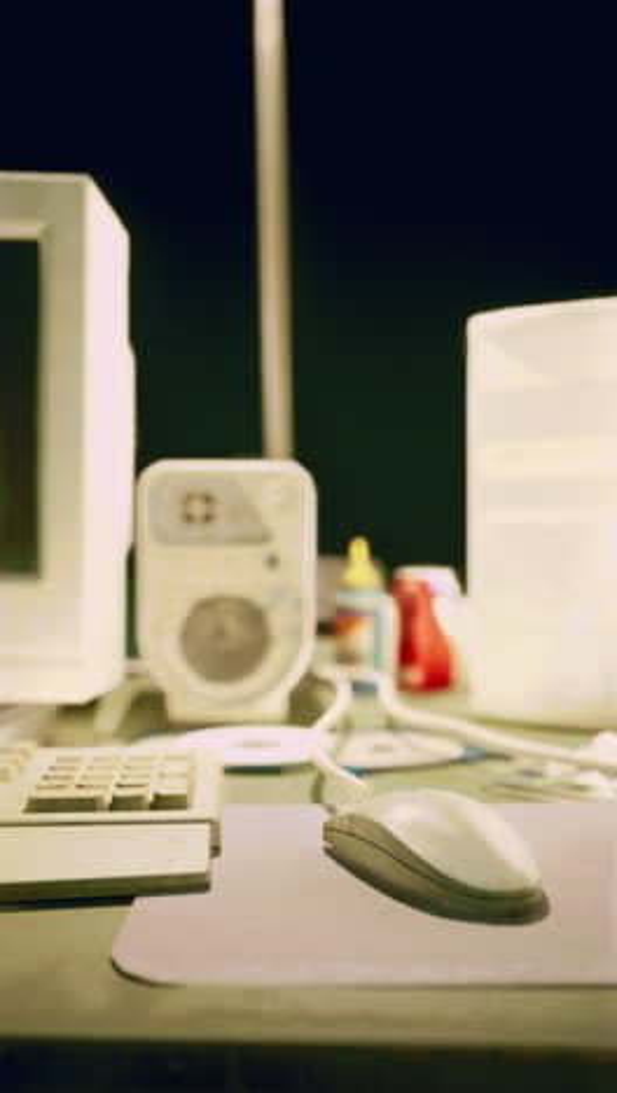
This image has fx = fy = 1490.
**Question:** Camera-to-computer mouse at pixel (440, 855) range?
**Answer:** 675 millimetres

**Question:** Camera-to-plastic casing at pixel (230, 580) range?
**Answer:** 1040 millimetres

**Question:** Camera-to-keyboard key at pixel (66, 802) range?
**Answer:** 741 millimetres

**Question:** Camera-to-red bottle at pixel (419, 636) range?
**Answer:** 1200 millimetres

**Question:** Camera-to-bottle with yellow cap at pixel (365, 615) range?
**Answer:** 1171 millimetres

